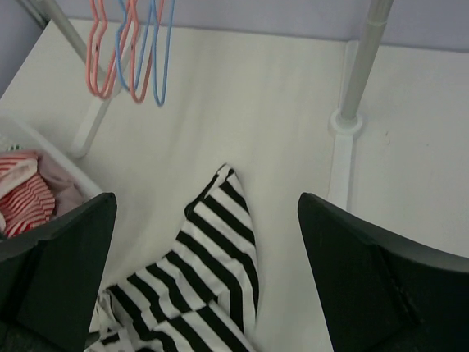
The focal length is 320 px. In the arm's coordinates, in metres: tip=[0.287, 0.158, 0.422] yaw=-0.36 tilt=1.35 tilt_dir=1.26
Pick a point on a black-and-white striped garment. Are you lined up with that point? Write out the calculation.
Black-and-white striped garment: pixel (193, 300)
Spot straight below the gripper: (261, 287)
Gap right in the image ≈ -0.099 m
Gap up in the image ≈ -0.021 m
Image right, in the arm's axes = (cos(yaw), sin(yaw)) = (cos(-0.36), sin(-0.36)) = (0.936, -0.352)
Image up, in the arm's axes = (-sin(yaw), cos(yaw)) = (0.352, 0.936)
Move = gap right · image right + gap up · image up = -0.099 · (0.936, -0.352) + (-0.021) · (0.352, 0.936) = (-0.100, 0.015) m
New position = tip + move = (0.287, 0.158) + (-0.100, 0.015) = (0.187, 0.173) m
Length of the move = √((-0.100)² + 0.015²) = 0.101 m
Lined up (within 0.02 m)? 0.101 ≥ 0.02, so no
